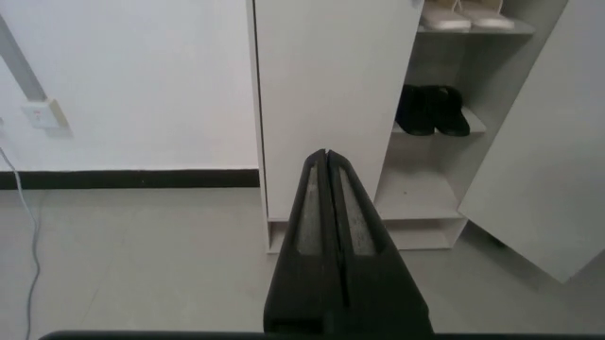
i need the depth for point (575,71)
528mm.

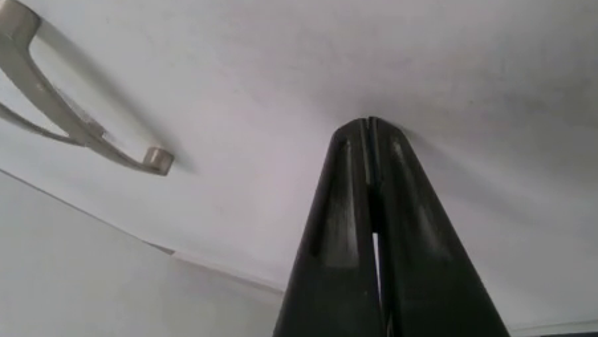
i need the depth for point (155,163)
290mm.

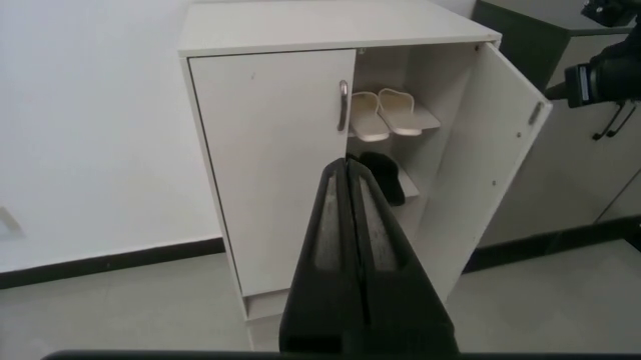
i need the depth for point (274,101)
537mm.

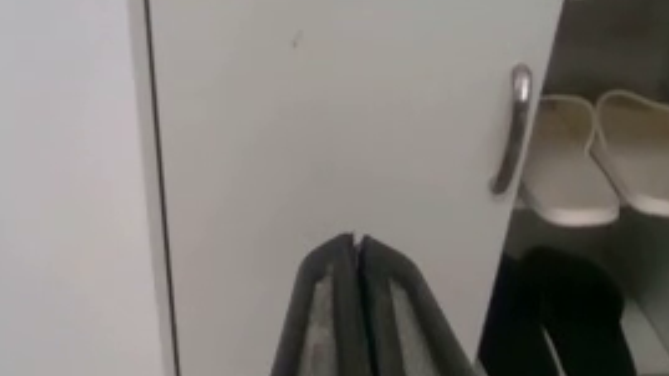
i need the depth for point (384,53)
528mm.

